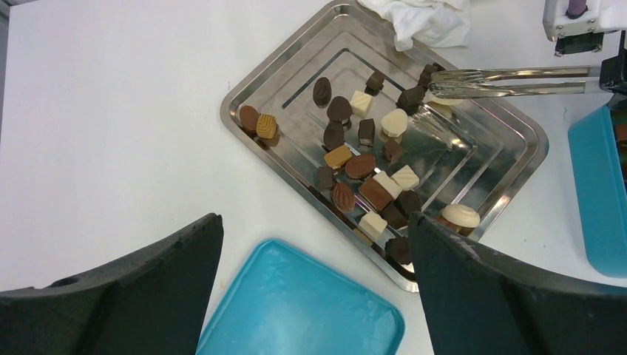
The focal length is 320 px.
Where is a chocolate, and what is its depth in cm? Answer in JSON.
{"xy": [323, 84], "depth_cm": 41.5}
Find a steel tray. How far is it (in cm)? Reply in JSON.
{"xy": [475, 153], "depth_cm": 38.6}
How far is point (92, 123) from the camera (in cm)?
44.0
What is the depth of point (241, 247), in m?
0.377
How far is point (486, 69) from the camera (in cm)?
41.9
